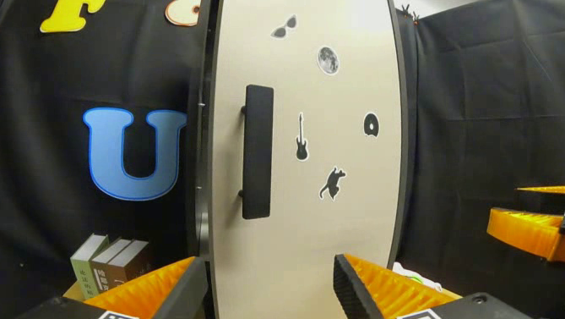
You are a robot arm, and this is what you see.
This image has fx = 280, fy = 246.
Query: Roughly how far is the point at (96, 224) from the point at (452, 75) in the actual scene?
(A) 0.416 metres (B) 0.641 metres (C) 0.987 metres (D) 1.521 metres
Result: (D)
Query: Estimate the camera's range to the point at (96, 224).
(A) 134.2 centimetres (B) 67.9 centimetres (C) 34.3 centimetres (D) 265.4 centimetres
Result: (B)
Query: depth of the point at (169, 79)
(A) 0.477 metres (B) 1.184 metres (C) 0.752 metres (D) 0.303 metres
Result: (C)
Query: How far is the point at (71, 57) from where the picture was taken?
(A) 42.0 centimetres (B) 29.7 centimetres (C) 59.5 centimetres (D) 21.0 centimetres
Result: (C)
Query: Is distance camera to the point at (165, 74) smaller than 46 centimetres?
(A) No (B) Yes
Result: (A)
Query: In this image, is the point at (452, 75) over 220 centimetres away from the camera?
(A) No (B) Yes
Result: (A)
